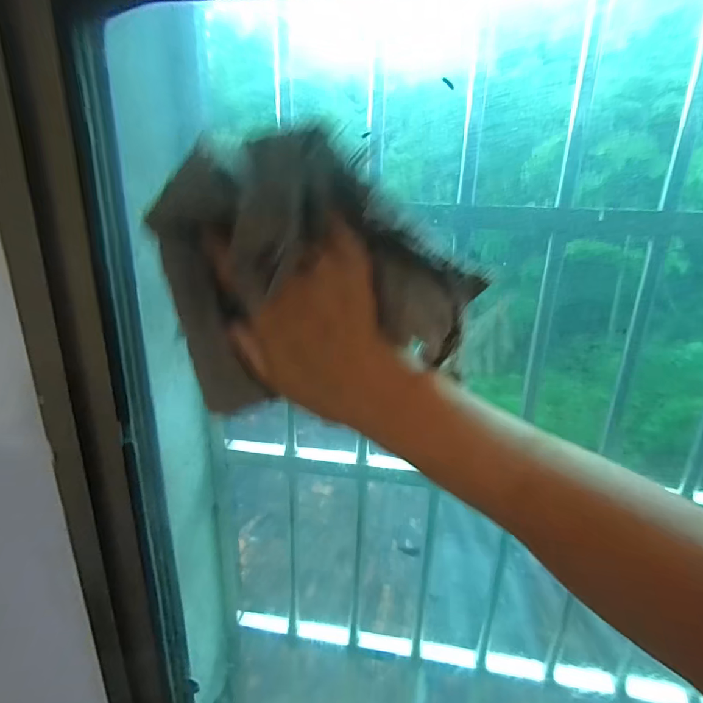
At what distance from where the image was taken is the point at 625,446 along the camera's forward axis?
0.501m

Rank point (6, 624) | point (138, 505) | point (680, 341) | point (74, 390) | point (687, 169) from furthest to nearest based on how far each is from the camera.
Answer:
1. point (6, 624)
2. point (680, 341)
3. point (687, 169)
4. point (138, 505)
5. point (74, 390)

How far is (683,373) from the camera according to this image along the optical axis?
0.470m

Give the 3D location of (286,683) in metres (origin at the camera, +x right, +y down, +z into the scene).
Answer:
(-0.179, 0.916, 1.119)

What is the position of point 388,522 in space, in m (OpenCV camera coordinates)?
(0.054, 0.252, 0.595)

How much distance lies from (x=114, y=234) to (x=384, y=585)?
597 millimetres

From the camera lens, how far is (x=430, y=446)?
0.225 meters

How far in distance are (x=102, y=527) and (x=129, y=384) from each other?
132mm

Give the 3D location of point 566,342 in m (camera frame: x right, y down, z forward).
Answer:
(0.258, -0.011, 0.485)

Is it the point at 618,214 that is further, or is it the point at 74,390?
the point at 618,214

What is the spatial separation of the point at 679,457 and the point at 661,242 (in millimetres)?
264

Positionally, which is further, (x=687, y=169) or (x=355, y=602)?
(x=355, y=602)

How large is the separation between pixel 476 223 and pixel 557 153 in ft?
0.337

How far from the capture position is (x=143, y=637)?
0.397m

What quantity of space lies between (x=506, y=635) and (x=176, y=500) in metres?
0.556

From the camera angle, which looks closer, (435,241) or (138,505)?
(138,505)

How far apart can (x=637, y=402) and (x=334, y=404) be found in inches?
16.87

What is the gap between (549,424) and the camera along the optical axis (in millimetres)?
514

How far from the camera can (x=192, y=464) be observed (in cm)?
55.1

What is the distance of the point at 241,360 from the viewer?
0.268 m

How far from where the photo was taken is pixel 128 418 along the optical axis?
0.338 metres

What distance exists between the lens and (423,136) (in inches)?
17.49

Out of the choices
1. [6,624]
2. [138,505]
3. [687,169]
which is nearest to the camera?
[138,505]
